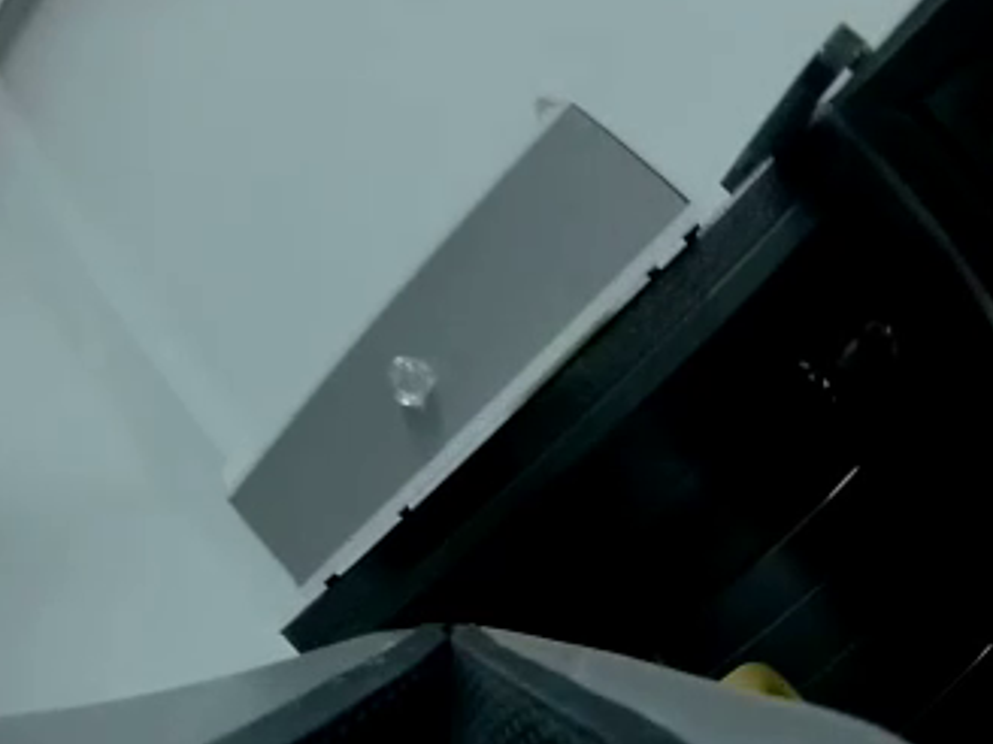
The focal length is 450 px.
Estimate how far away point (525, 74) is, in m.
0.490
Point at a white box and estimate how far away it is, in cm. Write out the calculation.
Position in the image: (461, 355)
Opposite edges: (394, 297), (509, 412)
Size in pixels = √((509 - 394)² + (412 - 297)²) = 163 px
Real size ≈ 6.6 cm
Depth = focal length · real size / size in pixels = 450 · 6.6 / 163 = 18.2 cm
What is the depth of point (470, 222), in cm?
17.0
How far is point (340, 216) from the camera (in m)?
0.565
